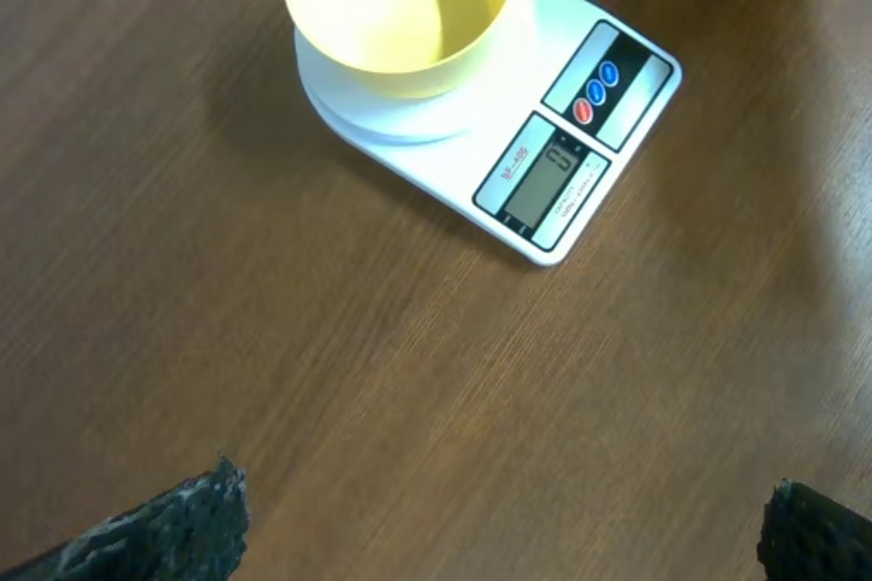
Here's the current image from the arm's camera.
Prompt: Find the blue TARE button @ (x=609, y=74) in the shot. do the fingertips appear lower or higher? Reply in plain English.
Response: The fingertips are lower in the shot.

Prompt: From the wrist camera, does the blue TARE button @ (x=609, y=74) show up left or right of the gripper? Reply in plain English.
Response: My answer: right.

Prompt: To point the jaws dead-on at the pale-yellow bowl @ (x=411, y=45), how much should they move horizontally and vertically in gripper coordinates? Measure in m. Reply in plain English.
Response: Go 0.058m left and 0.068m up.

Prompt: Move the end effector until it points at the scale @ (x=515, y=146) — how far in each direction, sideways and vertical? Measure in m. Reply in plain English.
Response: 0.001m right and 0.015m up, roughly.

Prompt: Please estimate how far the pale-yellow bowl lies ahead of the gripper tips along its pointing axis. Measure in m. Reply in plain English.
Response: I'd say 0.282m.

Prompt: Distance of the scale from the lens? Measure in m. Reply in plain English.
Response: It's about 0.325m away.

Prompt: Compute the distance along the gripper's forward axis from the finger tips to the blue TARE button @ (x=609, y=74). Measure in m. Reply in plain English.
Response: About 0.292m.

